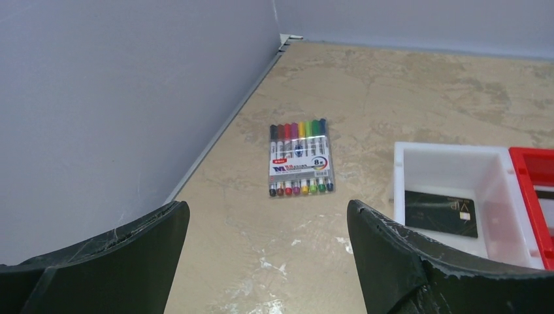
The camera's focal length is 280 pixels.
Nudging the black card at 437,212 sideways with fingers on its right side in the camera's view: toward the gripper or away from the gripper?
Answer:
toward the gripper
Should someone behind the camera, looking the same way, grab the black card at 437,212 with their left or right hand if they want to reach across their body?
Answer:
left
